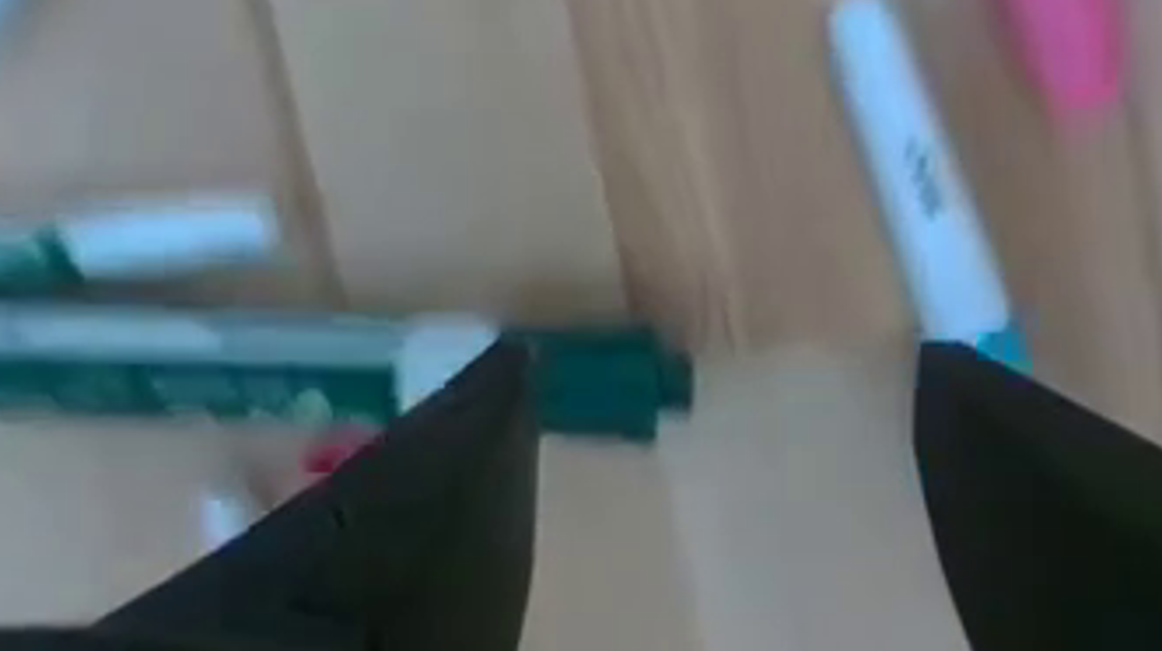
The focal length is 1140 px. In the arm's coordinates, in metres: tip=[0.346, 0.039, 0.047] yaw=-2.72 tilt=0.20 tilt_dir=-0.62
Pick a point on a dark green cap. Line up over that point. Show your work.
Dark green cap: pixel (607, 383)
Going straight down, the gripper lands at: (729, 237)
Offset right in the picture ≈ -0.016 m
Offset up in the picture ≈ -0.018 m
Picture right, in the arm's axes = (cos(yaw), sin(yaw)) = (cos(-2.72), sin(-2.72)) = (-0.912, -0.409)
Picture up, in the arm's axes = (-sin(yaw), cos(yaw)) = (0.409, -0.912)
Move = offset right × picture right + offset up × picture up = -0.016 × (-0.912, -0.409) + (-0.018) × (0.409, -0.912) = (0.007, 0.023) m
Goal = tip + move = (0.346, 0.039) + (0.007, 0.023) = (0.353, 0.062) m
Length of the move = √(0.007² + 0.023²) = 0.024 m
Lined up before moving (within 0.02 m)? 0.024 ≥ 0.02, so no
